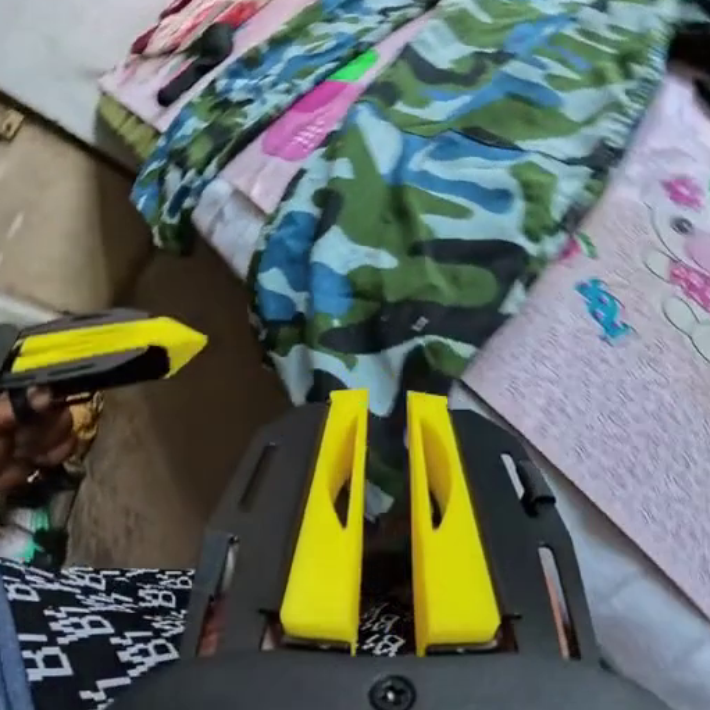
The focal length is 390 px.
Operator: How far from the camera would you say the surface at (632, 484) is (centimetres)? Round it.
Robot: It's 23 centimetres away.
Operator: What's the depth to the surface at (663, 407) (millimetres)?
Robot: It's about 241 millimetres away.
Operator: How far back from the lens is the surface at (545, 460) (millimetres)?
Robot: Looks like 268 millimetres.
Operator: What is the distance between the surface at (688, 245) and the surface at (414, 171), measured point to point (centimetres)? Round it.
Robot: Roughly 28 centimetres in a straight line.
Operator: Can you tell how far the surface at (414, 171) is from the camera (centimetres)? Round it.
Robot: 39 centimetres.
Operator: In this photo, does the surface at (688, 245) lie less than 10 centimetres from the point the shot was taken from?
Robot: nope
